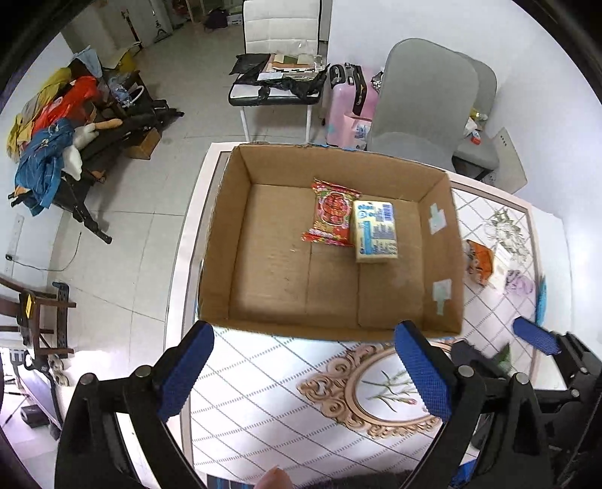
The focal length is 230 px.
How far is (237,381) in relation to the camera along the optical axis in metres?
0.327

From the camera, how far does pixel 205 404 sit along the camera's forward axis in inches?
12.34

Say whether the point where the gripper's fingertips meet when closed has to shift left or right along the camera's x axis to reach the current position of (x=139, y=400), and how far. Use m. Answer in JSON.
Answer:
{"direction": "left", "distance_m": 0.053}

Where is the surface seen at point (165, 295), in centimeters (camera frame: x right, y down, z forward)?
(-72.8, 20.8, 105.7)

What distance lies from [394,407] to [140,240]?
1.430 metres

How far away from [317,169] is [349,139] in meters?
0.783

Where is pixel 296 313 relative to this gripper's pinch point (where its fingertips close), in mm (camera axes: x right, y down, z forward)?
(-9, 53, 215)

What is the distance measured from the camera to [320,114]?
1320mm

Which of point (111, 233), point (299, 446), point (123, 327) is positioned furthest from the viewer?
point (111, 233)

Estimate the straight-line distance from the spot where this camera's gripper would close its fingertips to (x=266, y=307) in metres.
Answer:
0.228

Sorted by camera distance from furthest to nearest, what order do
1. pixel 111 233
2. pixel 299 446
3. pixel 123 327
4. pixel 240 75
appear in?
pixel 111 233 > pixel 123 327 > pixel 240 75 > pixel 299 446

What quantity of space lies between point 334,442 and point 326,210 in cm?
39.9

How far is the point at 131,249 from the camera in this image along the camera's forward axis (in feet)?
3.653

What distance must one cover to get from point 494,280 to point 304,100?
0.989m

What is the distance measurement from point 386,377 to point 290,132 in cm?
140.2

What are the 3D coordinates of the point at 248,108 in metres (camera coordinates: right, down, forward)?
(-0.385, -1.052, 1.368)

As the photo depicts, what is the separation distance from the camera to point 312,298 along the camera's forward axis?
0.353 metres

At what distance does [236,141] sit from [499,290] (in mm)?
1492

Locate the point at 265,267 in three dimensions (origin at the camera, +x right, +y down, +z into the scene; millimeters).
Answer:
(-60, 19, 364)

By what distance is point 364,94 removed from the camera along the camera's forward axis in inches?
31.97

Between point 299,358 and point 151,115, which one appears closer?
point 299,358

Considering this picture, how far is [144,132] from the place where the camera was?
3.863ft

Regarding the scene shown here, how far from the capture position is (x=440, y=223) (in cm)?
32.4

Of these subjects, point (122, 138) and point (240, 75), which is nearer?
point (240, 75)

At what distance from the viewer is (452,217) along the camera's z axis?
0.289m

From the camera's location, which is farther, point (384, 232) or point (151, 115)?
point (151, 115)

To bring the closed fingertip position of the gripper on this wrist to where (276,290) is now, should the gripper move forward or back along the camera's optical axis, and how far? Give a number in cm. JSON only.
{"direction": "forward", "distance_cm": 22.4}
